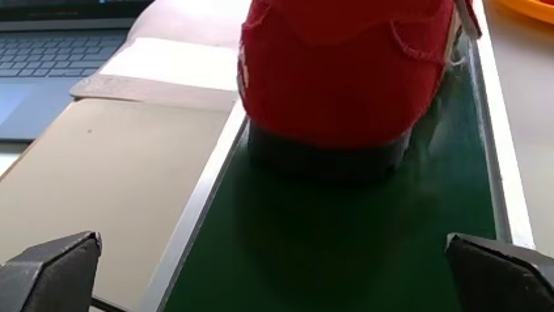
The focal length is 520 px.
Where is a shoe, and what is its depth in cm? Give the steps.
Pixel: (349, 33)
Opposite edges: (241, 40), (448, 51)
Size in the image = sqrt((448 - 241)^2 + (51 - 40)^2) = 207 px
Real size: about 5.7 cm
Depth = focal length * real size / size in the image = 520 * 5.7 / 207 = 14.3 cm
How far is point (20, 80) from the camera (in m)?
0.521
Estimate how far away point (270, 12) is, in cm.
13.8
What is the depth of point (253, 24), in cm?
14.4
